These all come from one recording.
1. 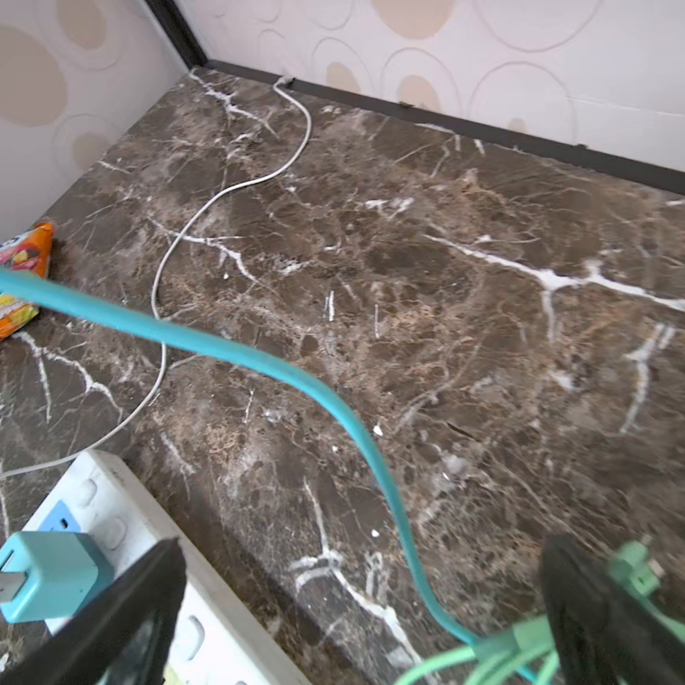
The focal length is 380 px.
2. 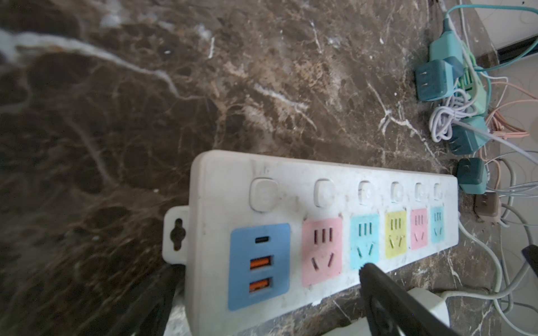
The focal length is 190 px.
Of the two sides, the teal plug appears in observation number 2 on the right.
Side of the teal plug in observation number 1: left.
